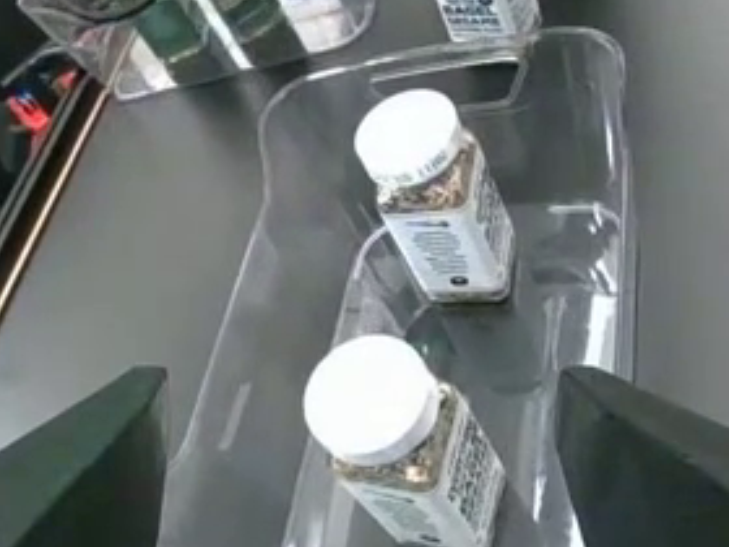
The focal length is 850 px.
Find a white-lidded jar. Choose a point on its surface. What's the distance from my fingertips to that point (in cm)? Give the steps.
Where the fingertips would meet: at (367, 399), depth ≈ 11.0 cm
White-lidded jar: at (389, 418), depth ≈ 28.0 cm
Ahead = object depth - fingertip depth = 28.0 - 11.0 = 17.0 cm
Right of the fingertips ≈ 2.3 cm
Down from the fingertips ≈ 3.6 cm
Straight-line distance = sqrt(ahead^2 + right^2 + down^2) = sqrt(17.0^2 + 2.3^2 + 3.6^2) = 17.5 cm
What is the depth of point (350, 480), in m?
0.302
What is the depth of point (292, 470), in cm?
41.1
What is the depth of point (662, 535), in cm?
8.1
